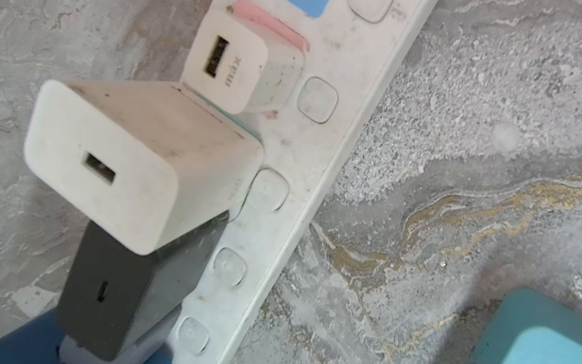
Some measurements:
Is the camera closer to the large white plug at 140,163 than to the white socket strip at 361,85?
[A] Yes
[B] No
A
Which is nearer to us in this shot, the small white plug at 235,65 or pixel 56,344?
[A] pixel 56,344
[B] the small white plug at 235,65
B
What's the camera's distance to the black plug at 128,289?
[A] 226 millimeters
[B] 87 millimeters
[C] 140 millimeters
C
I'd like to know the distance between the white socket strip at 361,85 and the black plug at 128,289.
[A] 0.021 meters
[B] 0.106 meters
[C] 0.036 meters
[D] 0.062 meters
B
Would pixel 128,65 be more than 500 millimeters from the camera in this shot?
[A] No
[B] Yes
A
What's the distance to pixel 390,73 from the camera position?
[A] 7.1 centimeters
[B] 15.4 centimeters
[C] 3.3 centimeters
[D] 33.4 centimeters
B
